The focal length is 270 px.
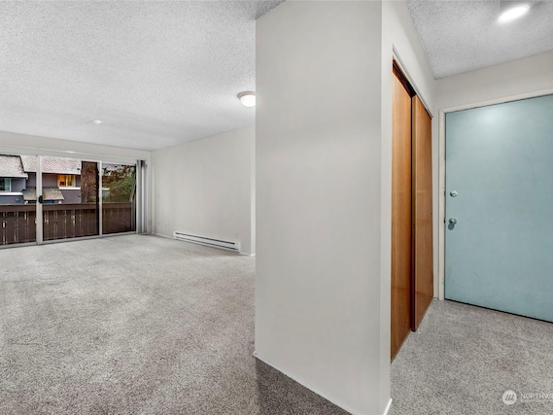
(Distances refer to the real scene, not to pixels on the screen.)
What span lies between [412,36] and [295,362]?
2.40 meters

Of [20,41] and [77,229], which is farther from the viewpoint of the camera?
[77,229]

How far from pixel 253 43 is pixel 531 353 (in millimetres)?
3231

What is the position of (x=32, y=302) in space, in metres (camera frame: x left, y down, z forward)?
(2.59, 1.01, 2.70)

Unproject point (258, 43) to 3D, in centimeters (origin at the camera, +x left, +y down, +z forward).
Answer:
(14, -117, 190)

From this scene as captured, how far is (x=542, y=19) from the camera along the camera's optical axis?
204 centimetres

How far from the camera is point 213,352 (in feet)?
6.37

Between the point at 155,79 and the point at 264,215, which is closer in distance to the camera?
the point at 264,215

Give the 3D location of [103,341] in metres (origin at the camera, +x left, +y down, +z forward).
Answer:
(1.37, 1.06, 2.03)

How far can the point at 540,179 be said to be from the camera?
100 inches

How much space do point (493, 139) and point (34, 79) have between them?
191 inches

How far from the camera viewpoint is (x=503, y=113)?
269cm

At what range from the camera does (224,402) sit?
1.47 meters

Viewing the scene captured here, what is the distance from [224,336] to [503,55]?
3509mm

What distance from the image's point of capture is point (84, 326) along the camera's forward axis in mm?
2257

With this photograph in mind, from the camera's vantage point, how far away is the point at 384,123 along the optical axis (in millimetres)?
1367

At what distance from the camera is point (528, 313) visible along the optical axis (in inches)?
103

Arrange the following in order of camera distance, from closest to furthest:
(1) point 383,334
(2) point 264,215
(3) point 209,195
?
(1) point 383,334 → (2) point 264,215 → (3) point 209,195

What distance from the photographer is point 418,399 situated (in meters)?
1.55

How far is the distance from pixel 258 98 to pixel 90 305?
2663 millimetres

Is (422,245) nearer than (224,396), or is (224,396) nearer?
(224,396)

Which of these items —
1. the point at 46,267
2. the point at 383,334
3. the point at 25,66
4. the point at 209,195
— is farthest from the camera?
the point at 209,195

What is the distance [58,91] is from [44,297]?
2.47 metres
